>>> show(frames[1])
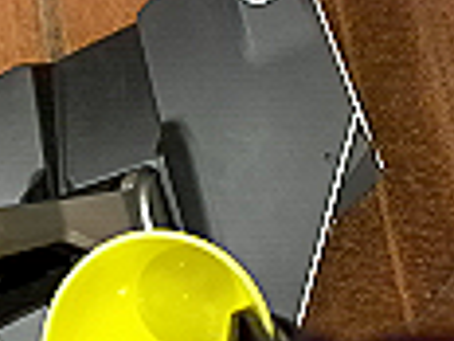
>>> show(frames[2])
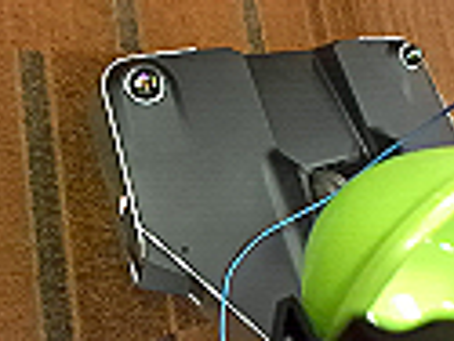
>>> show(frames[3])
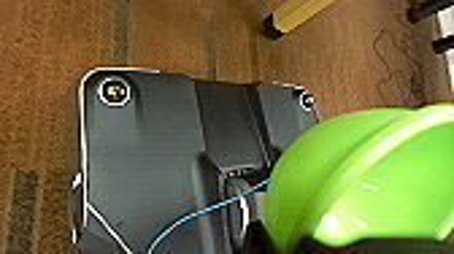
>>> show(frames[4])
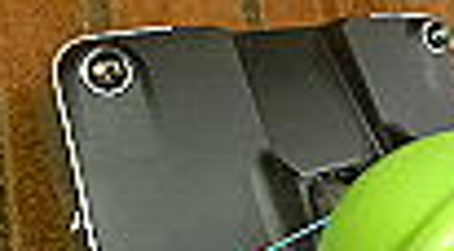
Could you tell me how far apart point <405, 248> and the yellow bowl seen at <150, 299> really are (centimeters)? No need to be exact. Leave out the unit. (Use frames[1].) 59
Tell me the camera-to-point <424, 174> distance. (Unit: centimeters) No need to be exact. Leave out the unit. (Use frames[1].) 64
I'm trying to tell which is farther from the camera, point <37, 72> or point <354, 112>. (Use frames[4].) point <37, 72>
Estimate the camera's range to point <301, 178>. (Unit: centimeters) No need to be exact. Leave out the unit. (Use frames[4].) 47
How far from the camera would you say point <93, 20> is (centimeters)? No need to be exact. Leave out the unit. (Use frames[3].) 75
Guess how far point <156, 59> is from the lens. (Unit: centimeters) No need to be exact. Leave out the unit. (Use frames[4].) 51
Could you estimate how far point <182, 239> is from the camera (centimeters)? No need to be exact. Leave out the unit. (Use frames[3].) 46
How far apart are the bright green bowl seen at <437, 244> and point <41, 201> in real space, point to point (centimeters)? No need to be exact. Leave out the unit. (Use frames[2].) 70
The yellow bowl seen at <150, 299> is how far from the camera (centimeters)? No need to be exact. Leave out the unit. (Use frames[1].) 17
